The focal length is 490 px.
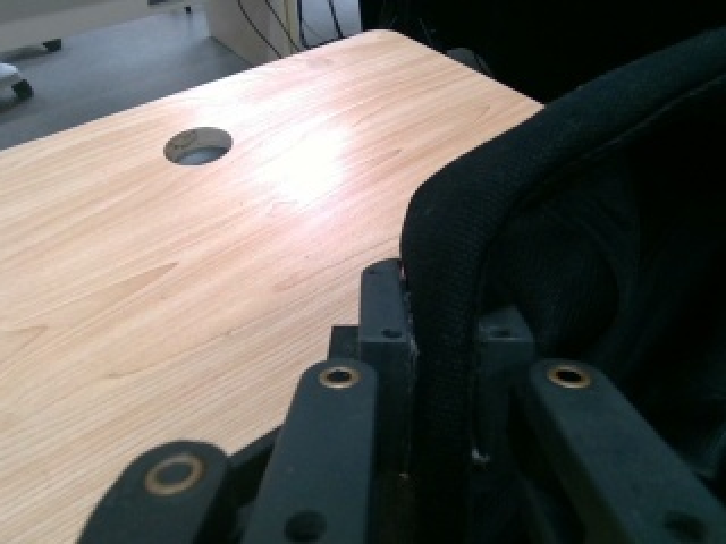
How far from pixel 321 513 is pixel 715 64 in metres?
0.090

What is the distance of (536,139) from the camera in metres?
0.084

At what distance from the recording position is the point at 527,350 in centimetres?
8.2

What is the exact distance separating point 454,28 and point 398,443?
1.472 m

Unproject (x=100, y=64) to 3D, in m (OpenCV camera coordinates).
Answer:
(-0.831, -0.659, 1.569)

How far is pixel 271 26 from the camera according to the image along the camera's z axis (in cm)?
137.6

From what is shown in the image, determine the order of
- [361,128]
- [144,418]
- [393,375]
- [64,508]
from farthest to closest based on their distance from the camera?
[361,128]
[144,418]
[64,508]
[393,375]

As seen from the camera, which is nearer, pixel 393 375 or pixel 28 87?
pixel 393 375

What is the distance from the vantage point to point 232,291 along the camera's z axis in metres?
0.271

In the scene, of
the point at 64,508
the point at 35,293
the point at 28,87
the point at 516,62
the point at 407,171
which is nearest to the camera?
the point at 64,508

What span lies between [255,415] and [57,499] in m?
0.082

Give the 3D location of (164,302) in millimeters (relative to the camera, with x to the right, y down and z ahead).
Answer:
(-107, 16, 266)

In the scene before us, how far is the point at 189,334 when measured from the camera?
0.828ft

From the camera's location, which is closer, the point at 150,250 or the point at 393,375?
the point at 393,375

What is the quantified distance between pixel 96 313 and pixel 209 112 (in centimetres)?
20.4

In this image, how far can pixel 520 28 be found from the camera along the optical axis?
1.183 meters

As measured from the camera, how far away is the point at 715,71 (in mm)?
79

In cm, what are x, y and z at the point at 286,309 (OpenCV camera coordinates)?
(-4.0, 2.0, 26.2)

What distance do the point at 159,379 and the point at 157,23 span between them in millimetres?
1932

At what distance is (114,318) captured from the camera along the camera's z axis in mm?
260

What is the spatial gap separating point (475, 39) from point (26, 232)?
1.288m

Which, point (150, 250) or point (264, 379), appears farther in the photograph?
point (150, 250)

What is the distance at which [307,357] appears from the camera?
0.242 m
